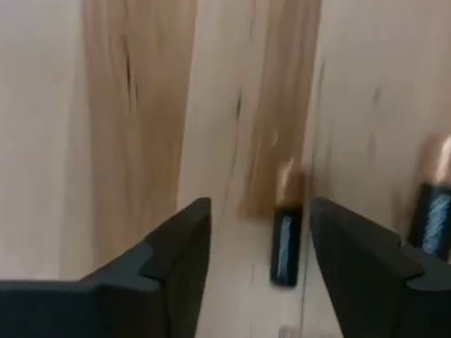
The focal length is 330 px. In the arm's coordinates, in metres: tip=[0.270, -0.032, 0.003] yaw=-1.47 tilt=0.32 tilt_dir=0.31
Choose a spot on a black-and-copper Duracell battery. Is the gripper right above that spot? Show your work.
Black-and-copper Duracell battery: at (449, 151)
Where the gripper would land: (265, 204)
Error right in the image ≈ 0.066 m
Error up in the image ≈ 0.020 m
Image right, in the arm's axes = (cos(yaw), sin(yaw)) = (cos(-1.47), sin(-1.47)) = (0.101, -0.995)
Image up, in the arm's axes = (-sin(yaw), cos(yaw)) = (0.995, 0.101)
Move = error right × image right + error up × image up = 0.066 × (0.101, -0.995) + 0.020 × (0.995, 0.101) = (0.027, -0.064) m
New position = tip + move = (0.270, -0.032) + (0.027, -0.064) = (0.297, -0.096) m
Distance to move = √(0.027² + (-0.064)²) = 0.069 m
Lined up (within 0.02 m)? 0.069 ≥ 0.02, so no
